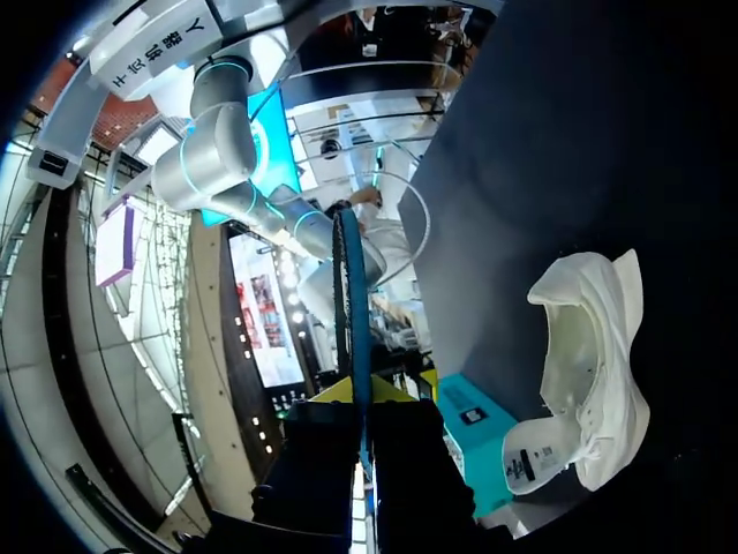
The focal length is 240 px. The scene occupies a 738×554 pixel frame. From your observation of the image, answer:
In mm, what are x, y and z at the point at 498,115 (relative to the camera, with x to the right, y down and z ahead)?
(192, -242, 254)

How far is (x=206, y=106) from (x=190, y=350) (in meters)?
6.248

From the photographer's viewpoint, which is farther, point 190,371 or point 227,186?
point 190,371

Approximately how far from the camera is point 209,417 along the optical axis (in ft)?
14.693

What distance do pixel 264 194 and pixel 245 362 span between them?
5.926 m

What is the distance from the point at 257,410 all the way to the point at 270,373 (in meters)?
1.171

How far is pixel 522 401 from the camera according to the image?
359 mm

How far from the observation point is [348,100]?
4.882ft

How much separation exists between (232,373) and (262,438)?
2.080 metres

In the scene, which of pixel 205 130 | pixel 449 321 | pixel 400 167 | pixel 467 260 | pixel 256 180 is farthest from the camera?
pixel 400 167

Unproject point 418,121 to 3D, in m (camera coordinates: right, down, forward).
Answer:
(0.419, -1.313, 1.648)

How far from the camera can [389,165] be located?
3.524 metres

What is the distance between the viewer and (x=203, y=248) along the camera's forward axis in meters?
5.216

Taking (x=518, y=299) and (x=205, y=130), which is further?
(x=518, y=299)

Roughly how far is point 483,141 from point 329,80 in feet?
5.424

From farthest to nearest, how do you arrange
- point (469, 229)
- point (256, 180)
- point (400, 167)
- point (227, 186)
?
point (400, 167)
point (256, 180)
point (469, 229)
point (227, 186)

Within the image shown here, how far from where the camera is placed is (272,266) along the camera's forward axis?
6.342m

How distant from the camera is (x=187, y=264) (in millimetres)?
4842

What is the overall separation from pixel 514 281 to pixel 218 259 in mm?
6457

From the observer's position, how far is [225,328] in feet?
17.871

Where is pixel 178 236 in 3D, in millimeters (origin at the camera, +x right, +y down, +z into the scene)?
(-4599, -1142, 4576)

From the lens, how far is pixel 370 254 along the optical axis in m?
0.460

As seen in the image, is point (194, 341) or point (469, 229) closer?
point (469, 229)
